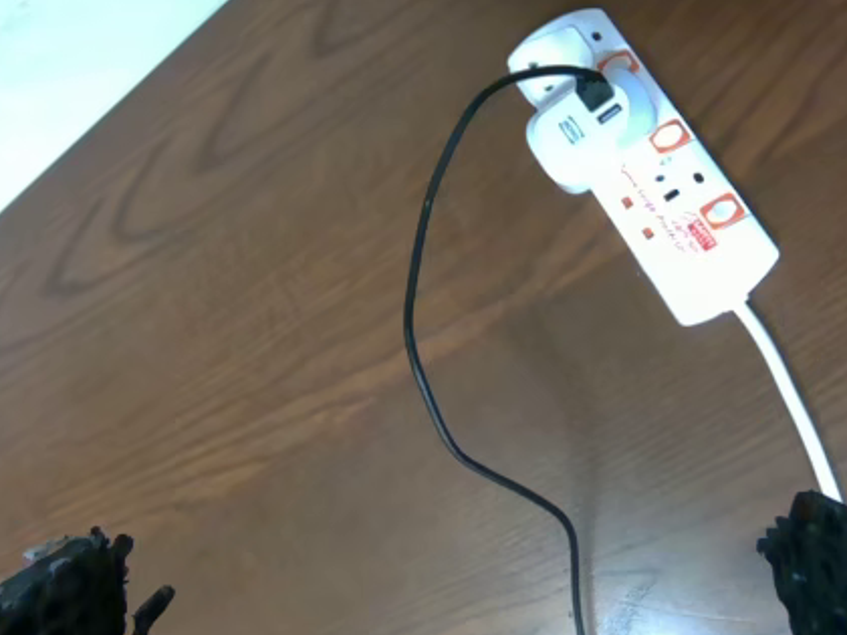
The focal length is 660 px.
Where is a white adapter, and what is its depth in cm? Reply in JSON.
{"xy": [616, 144], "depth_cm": 36.3}
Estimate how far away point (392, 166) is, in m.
0.478
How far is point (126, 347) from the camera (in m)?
0.567
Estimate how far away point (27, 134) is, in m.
0.568
